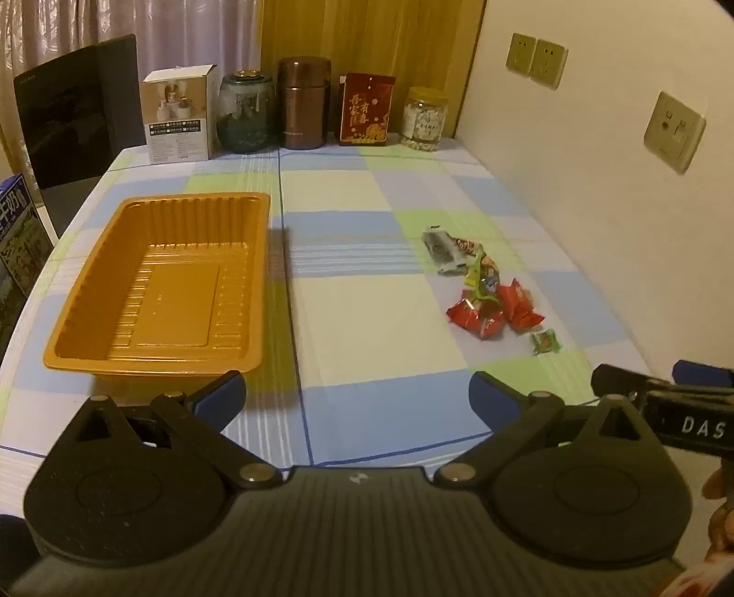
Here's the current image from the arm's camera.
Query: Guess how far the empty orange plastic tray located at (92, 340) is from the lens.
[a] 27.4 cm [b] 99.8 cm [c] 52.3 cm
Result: a
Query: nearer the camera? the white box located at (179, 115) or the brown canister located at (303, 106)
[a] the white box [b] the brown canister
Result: a
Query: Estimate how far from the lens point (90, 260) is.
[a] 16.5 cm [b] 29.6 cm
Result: b
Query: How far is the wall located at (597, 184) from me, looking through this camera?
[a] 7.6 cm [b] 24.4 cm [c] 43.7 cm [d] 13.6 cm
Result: c
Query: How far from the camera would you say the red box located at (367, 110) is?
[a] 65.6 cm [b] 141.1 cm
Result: a
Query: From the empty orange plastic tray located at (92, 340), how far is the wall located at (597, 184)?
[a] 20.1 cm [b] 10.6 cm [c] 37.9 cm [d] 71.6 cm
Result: d
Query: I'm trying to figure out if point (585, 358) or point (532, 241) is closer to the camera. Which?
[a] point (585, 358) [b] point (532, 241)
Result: a
